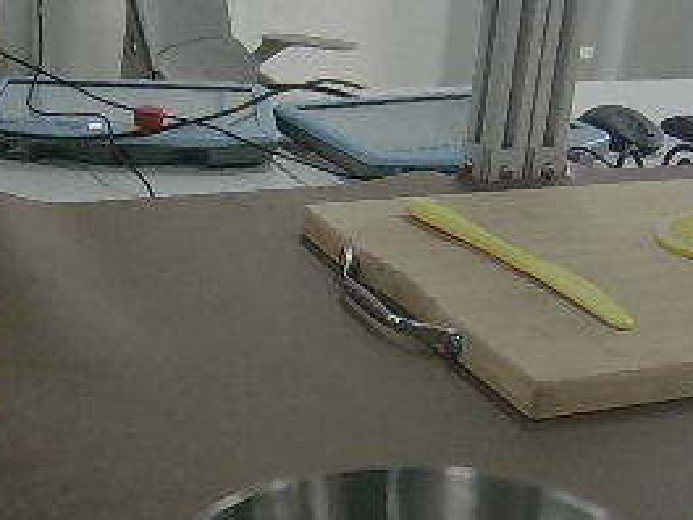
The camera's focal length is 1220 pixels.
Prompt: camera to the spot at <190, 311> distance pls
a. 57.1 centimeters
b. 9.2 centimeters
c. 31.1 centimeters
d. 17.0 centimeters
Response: a

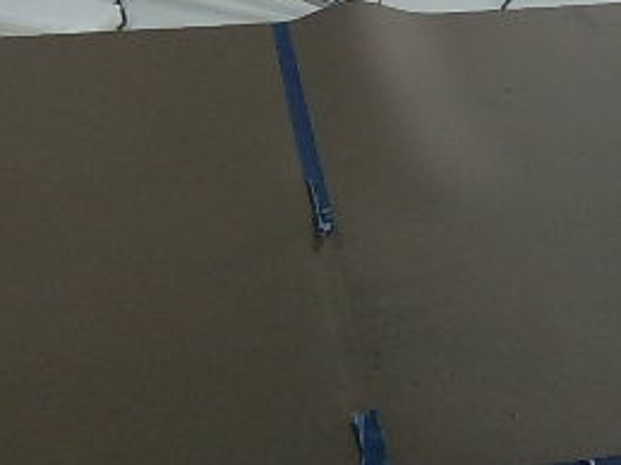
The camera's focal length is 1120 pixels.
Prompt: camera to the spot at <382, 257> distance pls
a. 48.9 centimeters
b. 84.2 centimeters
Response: a

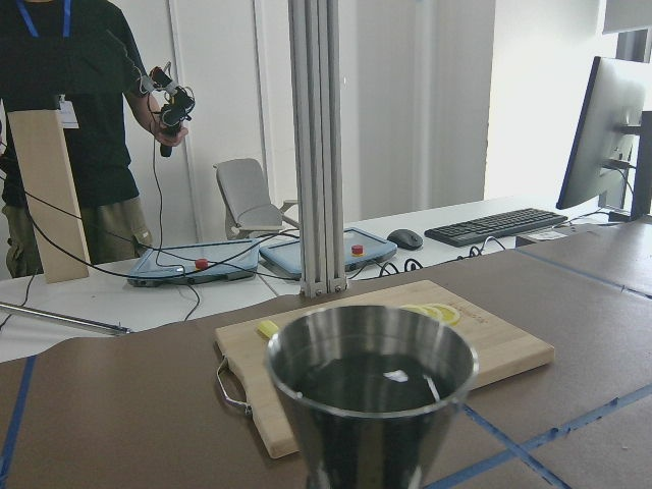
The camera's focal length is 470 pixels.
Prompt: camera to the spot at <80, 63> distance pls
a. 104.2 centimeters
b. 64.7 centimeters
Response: a

